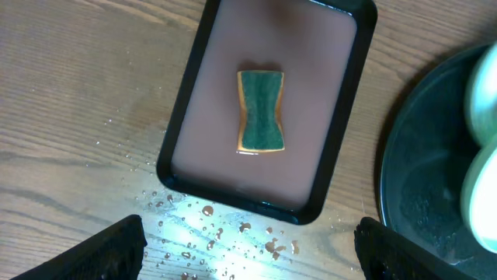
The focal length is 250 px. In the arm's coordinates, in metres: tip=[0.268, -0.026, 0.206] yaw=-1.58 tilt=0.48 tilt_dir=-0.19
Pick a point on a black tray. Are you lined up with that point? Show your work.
Black tray: pixel (275, 211)
Spot straight below the gripper: (233, 171)
Offset right in the image ≈ 0.052 m
Offset up in the image ≈ -0.050 m
Image right, in the arm's axes = (cos(yaw), sin(yaw)) = (cos(-1.58), sin(-1.58)) = (-0.009, -1.000)
Image up, in the arm's axes = (-sin(yaw), cos(yaw)) = (1.000, -0.009)
Move = offset right × image right + offset up × image up = 0.052 × (-0.009, -1.000) + (-0.050) × (1.000, -0.009) = (-0.050, -0.052) m
Goal = tip + move = (0.268, -0.026) + (-0.050, -0.052) = (0.218, -0.078) m
Length of the move = √((-0.050)² + (-0.052)²) = 0.072 m
Lined up (within 0.02 m)? 0.072 ≥ 0.02, so no
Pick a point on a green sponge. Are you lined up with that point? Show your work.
Green sponge: pixel (259, 82)
Spot straight below the gripper: (233, 171)
Offset right in the image ≈ 0.028 m
Offset up in the image ≈ 0.101 m
Image right, in the arm's axes = (cos(yaw), sin(yaw)) = (cos(-1.58), sin(-1.58)) = (-0.009, -1.000)
Image up, in the arm's axes = (-sin(yaw), cos(yaw)) = (1.000, -0.009)
Move = offset right × image right + offset up × image up = 0.028 × (-0.009, -1.000) + 0.101 × (1.000, -0.009) = (0.101, -0.029) m
Goal = tip + move = (0.268, -0.026) + (0.101, -0.029) = (0.369, -0.055) m
Length of the move = √(0.101² + (-0.029)²) = 0.105 m
Lined up (within 0.02 m)? 0.105 ≥ 0.02, so no
